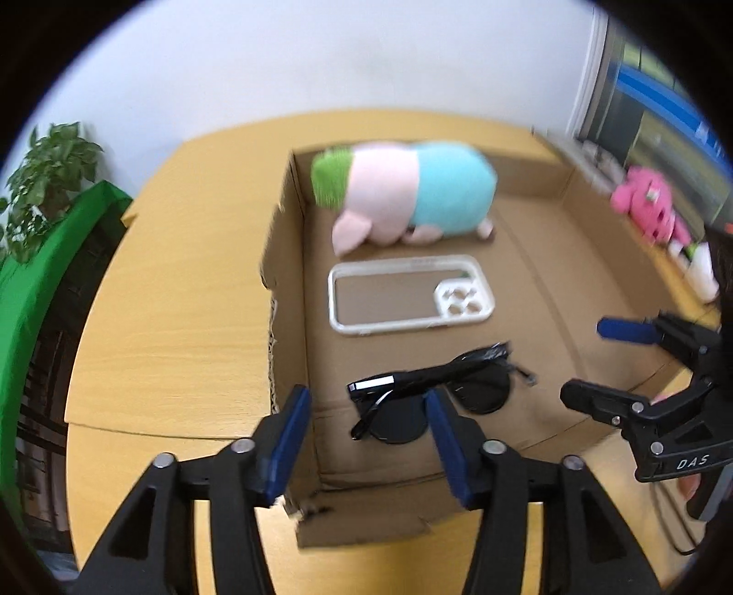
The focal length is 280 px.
### Can you see whether point (320,115) or point (483,224) is farther from the camera?
point (320,115)

### Is it more than 57 centimeters from the camera to point (259,250)?
no

### What's the distance between point (320,115) and point (483,224)? Give it in centimetres.
58.7 centimeters

### Depth estimate for point (168,177), please. Give it in centimetres.
44.7 centimeters

### How far does the camera sit from point (532,474)? Give it in centimetres.
6.5 centimeters

